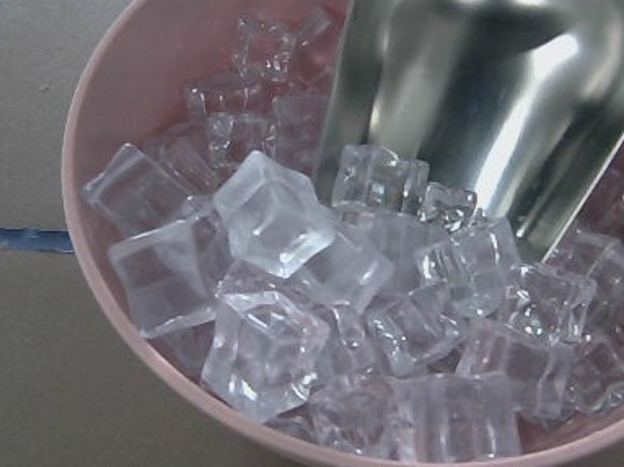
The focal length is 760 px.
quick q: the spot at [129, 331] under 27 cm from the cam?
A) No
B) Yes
B
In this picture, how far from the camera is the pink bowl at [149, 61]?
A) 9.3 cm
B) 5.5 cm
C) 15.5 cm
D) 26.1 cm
D
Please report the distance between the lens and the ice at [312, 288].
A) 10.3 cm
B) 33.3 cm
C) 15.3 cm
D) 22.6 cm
D
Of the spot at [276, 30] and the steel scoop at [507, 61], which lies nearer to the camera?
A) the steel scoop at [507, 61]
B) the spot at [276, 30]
A
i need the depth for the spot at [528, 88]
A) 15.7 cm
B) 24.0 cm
B
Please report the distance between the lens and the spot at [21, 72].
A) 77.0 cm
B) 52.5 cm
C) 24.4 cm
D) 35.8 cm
D
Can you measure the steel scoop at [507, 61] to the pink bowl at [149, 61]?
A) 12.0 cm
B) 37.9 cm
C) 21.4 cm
A
